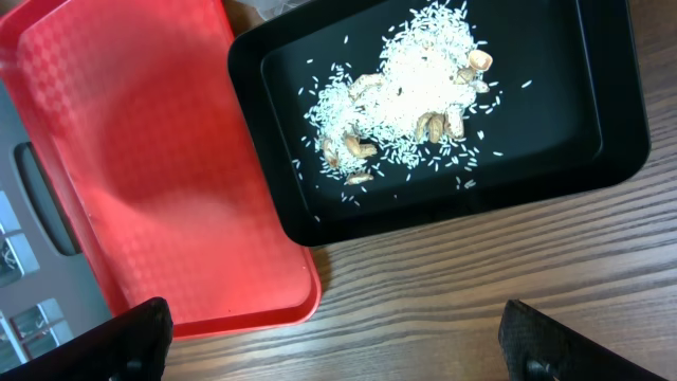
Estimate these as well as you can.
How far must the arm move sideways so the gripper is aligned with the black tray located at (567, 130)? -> Right by 0.175 m.
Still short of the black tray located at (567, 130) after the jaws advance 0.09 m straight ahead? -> Yes.
